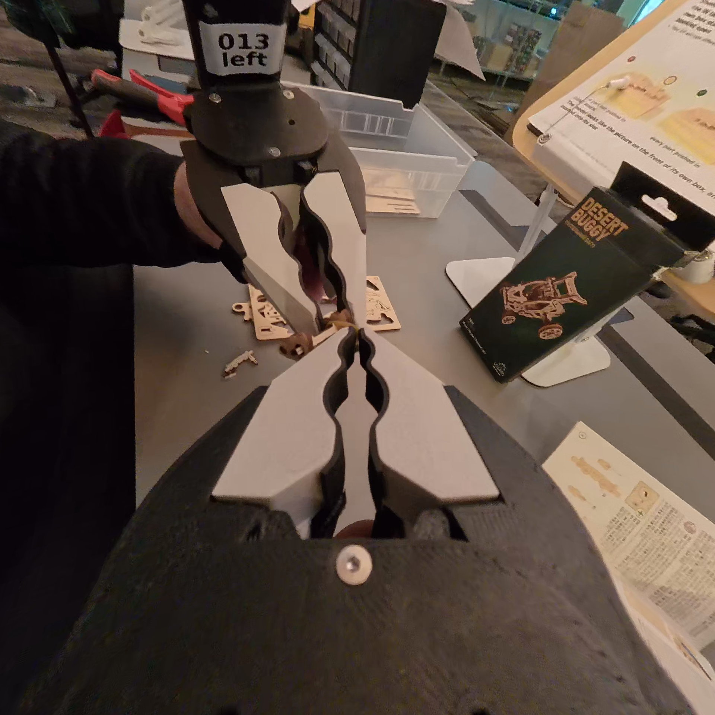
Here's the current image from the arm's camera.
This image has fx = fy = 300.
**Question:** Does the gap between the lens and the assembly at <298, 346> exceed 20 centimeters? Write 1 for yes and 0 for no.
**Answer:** 0

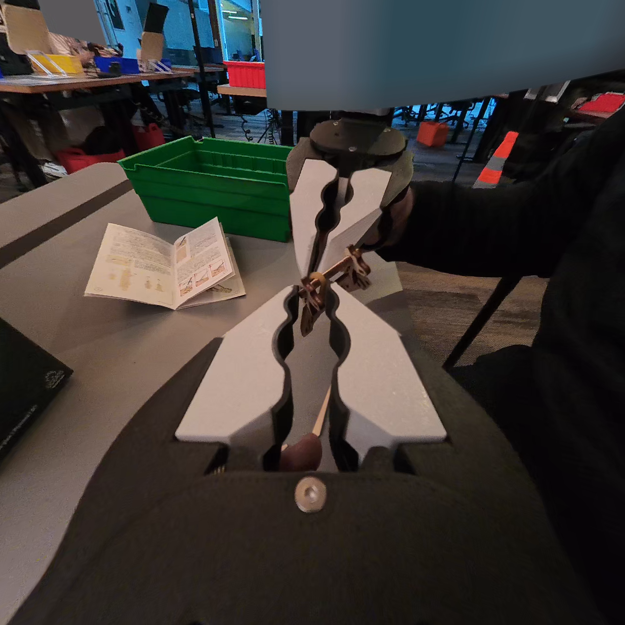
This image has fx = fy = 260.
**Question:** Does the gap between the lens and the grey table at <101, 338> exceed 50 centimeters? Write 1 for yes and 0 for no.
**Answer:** 0

